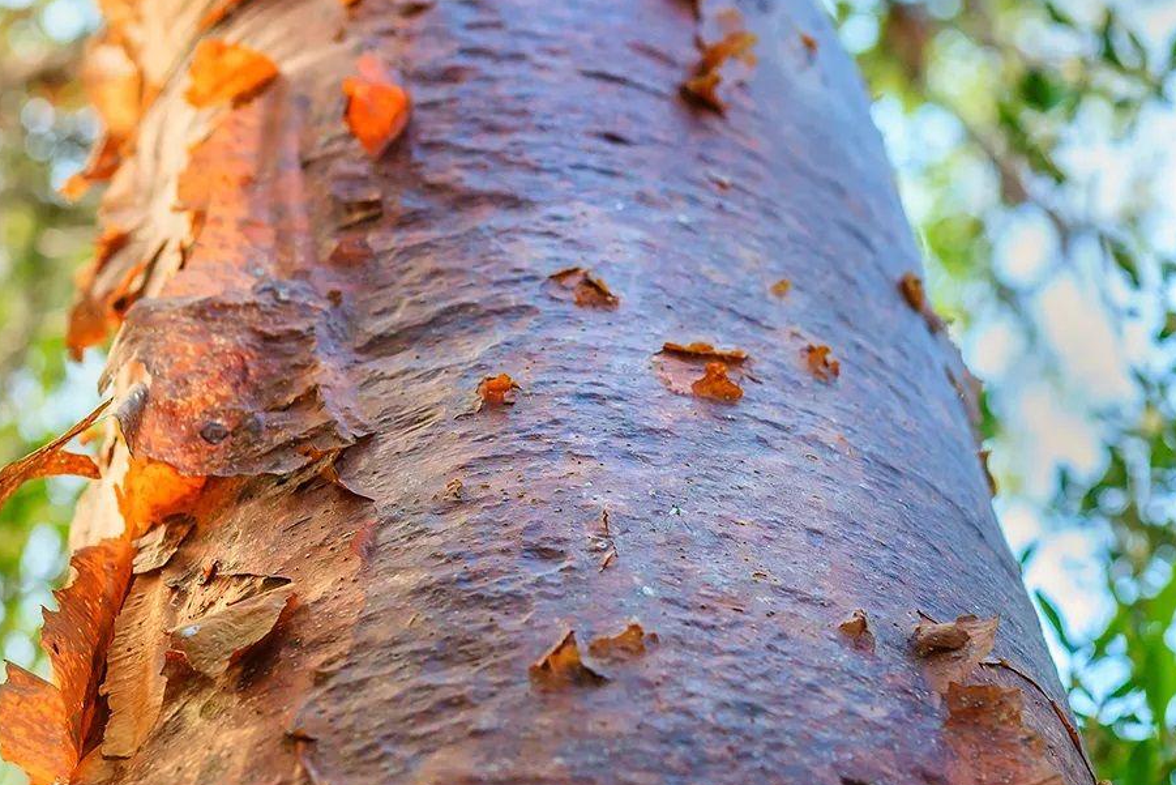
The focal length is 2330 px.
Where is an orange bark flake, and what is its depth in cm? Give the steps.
Location: (72, 664)
Edge pixels: (25, 771), (119, 537)
Apparent size = sqrt((119 - 25)^2 + (771 - 537)^2) = 252 px
True size ≈ 7.5 cm
Distance from the camera = focal length * true size / apparent size = 2330 * 7.5 / 252 = 69.3 cm
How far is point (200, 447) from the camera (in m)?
0.723
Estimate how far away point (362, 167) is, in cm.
82.1
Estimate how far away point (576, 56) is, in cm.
87.0
